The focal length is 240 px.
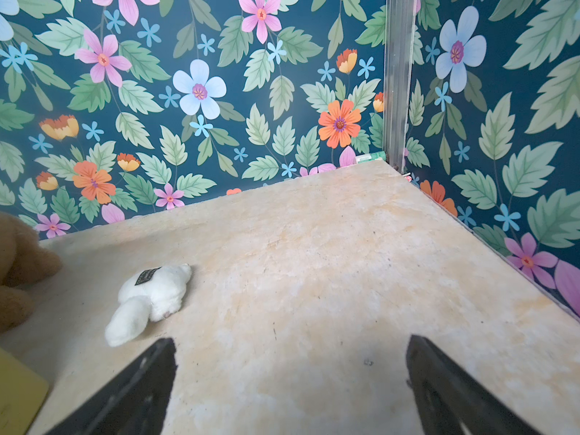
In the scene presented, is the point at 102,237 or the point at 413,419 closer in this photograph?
the point at 413,419

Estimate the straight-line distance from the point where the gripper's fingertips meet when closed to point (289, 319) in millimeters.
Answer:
159

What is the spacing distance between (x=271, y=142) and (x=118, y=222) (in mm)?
343

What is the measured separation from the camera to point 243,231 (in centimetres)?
38.1

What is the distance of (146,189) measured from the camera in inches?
19.36

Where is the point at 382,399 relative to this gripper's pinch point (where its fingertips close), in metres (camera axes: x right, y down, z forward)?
(0.070, 0.077, 0.088)

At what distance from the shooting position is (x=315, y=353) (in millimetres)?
218

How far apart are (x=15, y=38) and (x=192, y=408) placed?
544 millimetres

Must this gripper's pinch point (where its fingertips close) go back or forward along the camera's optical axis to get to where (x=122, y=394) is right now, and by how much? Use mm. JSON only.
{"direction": "back", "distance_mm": 29}

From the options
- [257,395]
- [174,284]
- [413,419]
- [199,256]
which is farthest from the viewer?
[199,256]

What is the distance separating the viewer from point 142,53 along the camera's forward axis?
38.1 centimetres

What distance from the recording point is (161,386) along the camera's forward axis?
8.6 cm

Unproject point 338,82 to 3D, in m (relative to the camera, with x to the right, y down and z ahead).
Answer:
(0.086, -0.226, 0.433)

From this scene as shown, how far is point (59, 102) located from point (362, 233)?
0.535m

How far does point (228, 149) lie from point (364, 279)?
339 mm

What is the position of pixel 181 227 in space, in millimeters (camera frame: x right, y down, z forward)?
(-192, 16, 426)

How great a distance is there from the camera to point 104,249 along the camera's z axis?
41.2 cm

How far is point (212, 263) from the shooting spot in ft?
1.094

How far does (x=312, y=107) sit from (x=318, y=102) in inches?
0.57

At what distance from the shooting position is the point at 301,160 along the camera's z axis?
49.2 centimetres

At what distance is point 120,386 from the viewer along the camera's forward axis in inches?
2.73

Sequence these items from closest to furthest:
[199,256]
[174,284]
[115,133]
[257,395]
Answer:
[257,395]
[174,284]
[199,256]
[115,133]

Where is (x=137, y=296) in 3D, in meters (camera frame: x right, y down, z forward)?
(-0.160, 0.077, 0.253)

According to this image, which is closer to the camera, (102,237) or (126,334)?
(126,334)

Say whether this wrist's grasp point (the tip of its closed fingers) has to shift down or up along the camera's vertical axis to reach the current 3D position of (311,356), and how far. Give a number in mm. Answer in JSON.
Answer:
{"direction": "down", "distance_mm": 65}

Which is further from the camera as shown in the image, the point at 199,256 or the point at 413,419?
the point at 199,256

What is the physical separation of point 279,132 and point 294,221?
0.592 feet
